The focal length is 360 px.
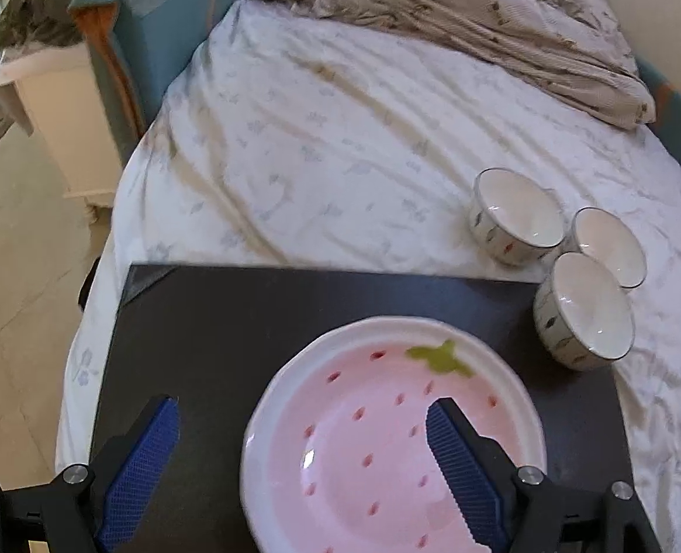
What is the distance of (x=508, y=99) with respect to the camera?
1.956ft

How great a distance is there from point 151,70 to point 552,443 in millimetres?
607

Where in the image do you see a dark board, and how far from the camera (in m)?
(206, 339), 0.260 m

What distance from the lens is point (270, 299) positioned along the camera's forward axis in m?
0.29

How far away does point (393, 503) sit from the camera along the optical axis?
197 millimetres

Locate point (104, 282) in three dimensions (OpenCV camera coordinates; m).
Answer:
(-0.214, 0.002, 0.277)

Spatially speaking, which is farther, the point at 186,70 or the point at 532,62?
the point at 532,62

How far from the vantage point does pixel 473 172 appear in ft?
1.42

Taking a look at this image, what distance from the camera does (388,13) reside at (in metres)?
0.79

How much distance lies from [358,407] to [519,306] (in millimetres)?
202

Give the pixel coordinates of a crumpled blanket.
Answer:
[446, 0]

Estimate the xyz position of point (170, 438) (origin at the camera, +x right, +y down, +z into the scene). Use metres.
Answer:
(-0.053, 0.051, 0.095)

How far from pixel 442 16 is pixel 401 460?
1.00m

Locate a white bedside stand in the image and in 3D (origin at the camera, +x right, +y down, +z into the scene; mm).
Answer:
(60, 117), at (-598, -372, 557)

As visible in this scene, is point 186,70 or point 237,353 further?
point 186,70

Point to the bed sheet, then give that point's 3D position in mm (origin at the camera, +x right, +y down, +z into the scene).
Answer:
(329, 135), at (-11, -181, 436)

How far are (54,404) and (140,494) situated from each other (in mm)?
805

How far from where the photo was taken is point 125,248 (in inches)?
11.51

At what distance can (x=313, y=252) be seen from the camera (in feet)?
1.06

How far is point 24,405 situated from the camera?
1.816 ft

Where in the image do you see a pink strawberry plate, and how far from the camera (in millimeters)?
[387, 491], 201 millimeters

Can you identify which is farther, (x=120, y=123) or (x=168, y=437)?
(x=120, y=123)
